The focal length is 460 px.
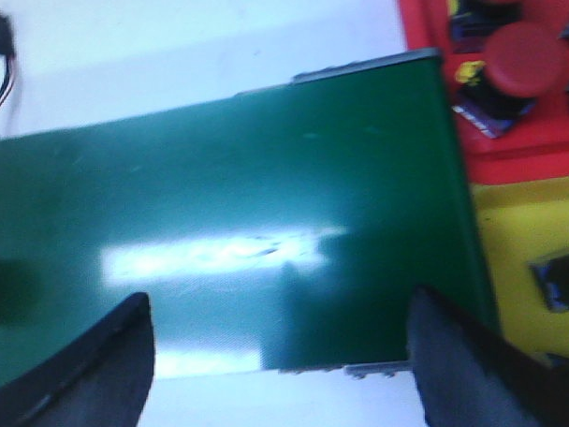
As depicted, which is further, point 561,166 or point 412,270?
point 561,166

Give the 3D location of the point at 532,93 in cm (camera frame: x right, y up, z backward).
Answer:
(12.0, 5.8, -22.5)

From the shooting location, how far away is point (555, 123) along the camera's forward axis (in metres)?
0.29

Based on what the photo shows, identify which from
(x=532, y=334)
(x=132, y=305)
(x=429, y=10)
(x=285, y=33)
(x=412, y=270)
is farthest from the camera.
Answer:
(x=285, y=33)

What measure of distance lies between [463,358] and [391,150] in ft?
0.54

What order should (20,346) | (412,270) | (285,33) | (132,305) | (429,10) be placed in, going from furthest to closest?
1. (285,33)
2. (429,10)
3. (20,346)
4. (412,270)
5. (132,305)

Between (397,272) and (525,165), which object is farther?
(525,165)

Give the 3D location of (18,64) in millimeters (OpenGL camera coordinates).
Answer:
(-206, 116, -354)

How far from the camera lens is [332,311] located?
0.23 m

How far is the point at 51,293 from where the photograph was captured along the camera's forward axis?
0.26 m

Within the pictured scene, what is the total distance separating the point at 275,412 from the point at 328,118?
191mm

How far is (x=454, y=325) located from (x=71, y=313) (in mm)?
224

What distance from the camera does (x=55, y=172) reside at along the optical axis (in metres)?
0.26

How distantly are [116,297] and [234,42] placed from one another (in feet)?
0.64

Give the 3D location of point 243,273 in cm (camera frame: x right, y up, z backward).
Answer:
(-2.1, -3.2, -24.3)

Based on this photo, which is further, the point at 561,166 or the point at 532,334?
the point at 532,334

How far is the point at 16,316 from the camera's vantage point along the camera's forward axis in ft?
0.85

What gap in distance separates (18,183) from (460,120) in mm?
274

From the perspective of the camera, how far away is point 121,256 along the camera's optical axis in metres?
0.25

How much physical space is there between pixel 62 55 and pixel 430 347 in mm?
353

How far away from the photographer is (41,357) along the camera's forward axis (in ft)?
0.84

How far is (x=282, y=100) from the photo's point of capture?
24.8 cm

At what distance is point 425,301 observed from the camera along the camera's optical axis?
104 mm
